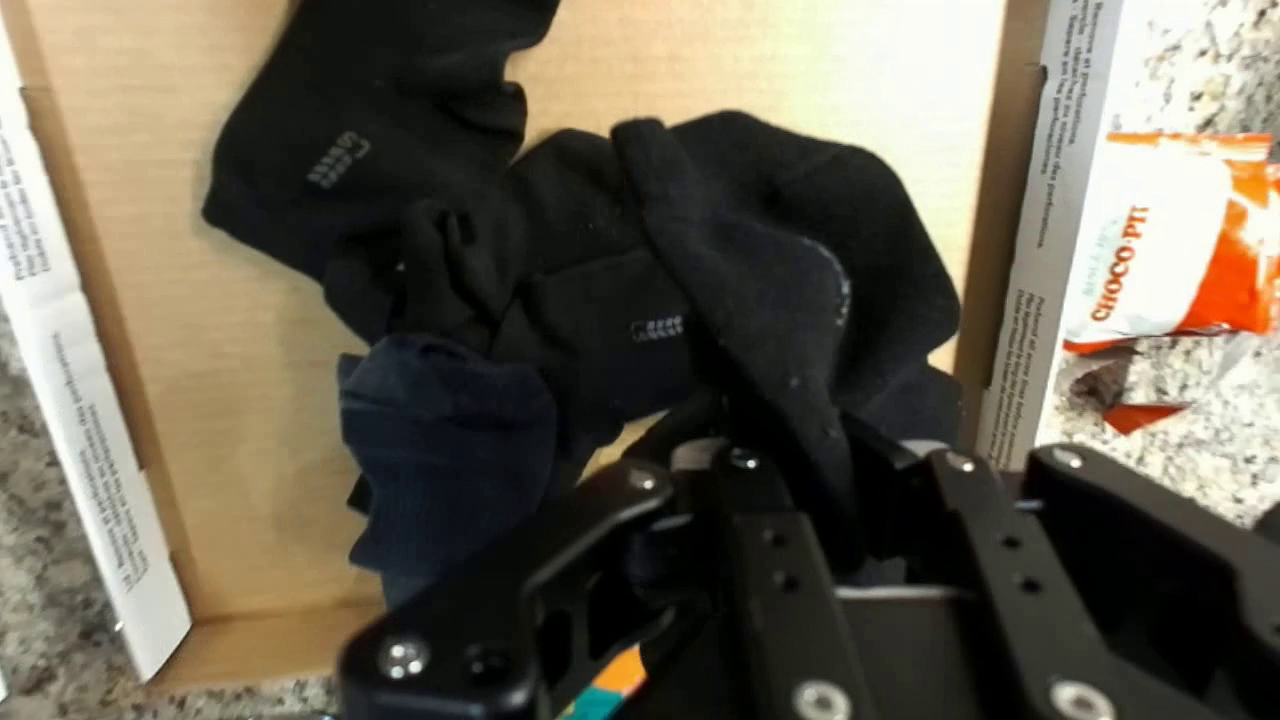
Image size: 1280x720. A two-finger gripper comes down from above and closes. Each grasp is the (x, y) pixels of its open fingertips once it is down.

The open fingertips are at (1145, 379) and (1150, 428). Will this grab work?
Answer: Yes

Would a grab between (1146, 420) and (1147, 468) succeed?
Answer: No

